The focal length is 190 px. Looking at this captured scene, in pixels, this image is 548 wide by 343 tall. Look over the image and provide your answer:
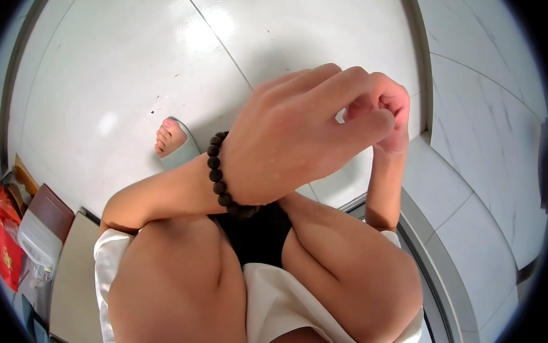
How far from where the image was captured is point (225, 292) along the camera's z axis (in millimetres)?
144

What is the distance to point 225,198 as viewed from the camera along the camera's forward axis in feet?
0.44

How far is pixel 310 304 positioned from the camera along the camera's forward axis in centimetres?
15.7

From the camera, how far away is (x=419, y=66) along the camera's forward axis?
40.6cm

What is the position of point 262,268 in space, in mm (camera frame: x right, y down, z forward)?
(-11, 102, 180)

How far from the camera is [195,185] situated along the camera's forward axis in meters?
0.16

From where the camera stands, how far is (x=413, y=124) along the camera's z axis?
0.56 meters

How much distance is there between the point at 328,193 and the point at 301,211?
0.48 meters

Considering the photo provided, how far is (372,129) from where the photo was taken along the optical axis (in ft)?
0.31

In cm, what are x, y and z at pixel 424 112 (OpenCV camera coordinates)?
(58.0, -21.5, 52.2)

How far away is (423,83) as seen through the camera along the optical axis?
0.44 m

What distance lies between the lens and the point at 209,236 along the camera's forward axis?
21.1 centimetres

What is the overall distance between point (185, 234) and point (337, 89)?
0.20 metres

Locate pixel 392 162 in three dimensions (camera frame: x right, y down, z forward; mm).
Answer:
(173, -12, 236)

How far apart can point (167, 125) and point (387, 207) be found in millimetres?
495
